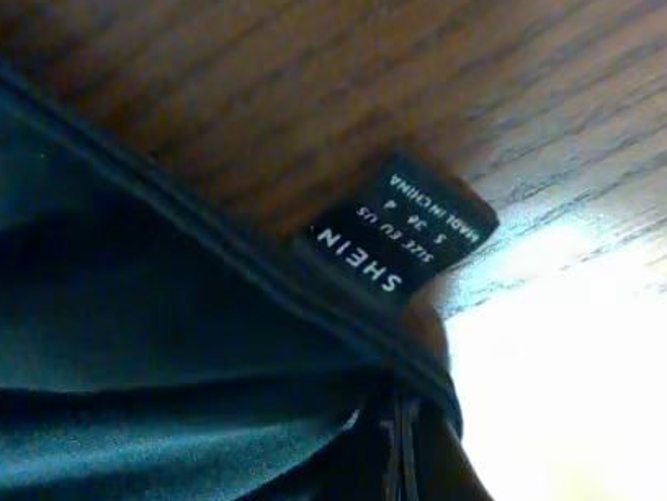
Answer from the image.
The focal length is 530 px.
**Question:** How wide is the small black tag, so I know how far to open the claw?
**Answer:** 2.2 cm.

